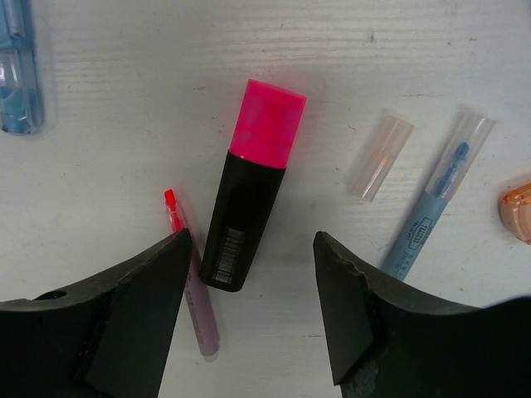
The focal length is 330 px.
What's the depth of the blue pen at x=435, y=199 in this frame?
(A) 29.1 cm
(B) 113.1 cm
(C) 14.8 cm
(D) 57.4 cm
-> (C) 14.8 cm
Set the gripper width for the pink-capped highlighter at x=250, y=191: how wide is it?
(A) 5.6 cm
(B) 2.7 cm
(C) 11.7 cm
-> (B) 2.7 cm
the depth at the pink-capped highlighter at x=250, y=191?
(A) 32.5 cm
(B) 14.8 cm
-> (B) 14.8 cm
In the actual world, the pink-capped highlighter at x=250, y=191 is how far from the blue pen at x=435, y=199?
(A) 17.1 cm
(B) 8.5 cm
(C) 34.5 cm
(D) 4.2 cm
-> (B) 8.5 cm
